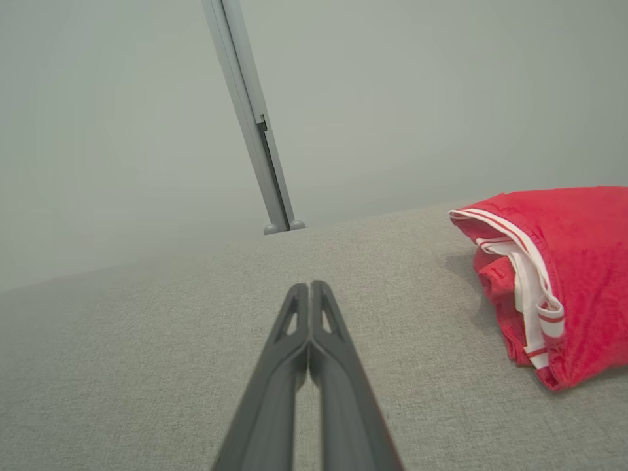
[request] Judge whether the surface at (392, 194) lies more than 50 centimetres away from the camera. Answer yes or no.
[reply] Yes.
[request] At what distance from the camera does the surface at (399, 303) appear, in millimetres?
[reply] About 309 millimetres.
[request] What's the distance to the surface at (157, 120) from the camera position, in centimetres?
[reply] About 75.0 centimetres.
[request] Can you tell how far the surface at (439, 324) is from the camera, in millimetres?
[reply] About 278 millimetres.
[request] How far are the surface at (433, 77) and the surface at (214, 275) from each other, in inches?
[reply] About 23.8 inches.
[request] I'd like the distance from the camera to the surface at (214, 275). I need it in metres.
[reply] About 0.424 metres.
